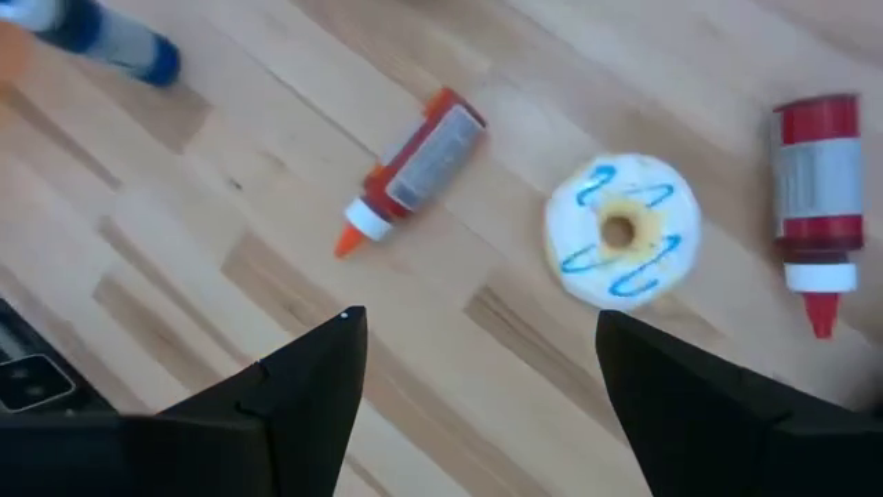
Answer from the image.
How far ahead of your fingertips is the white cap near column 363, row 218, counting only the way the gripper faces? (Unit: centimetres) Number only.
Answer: 15.5
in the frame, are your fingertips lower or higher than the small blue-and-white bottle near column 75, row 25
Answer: lower
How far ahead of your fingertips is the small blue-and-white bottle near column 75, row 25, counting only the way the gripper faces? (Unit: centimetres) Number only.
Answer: 17.9
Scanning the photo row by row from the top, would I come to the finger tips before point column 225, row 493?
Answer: yes
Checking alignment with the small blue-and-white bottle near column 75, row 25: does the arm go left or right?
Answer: left
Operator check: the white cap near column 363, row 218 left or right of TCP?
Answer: left
